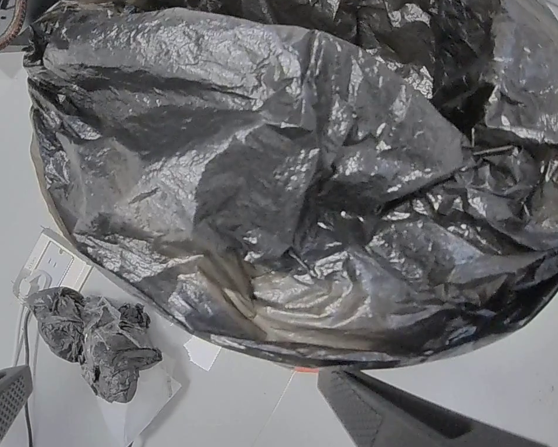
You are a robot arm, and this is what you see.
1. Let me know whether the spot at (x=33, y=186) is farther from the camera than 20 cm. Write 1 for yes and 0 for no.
1
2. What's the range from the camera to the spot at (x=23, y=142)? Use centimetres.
41.0 cm
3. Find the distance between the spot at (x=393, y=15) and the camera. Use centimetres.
18.4 cm
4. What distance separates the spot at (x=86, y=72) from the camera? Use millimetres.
90 mm
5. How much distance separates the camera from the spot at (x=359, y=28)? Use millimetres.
204 mm
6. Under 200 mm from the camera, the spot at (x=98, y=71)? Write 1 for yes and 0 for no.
1
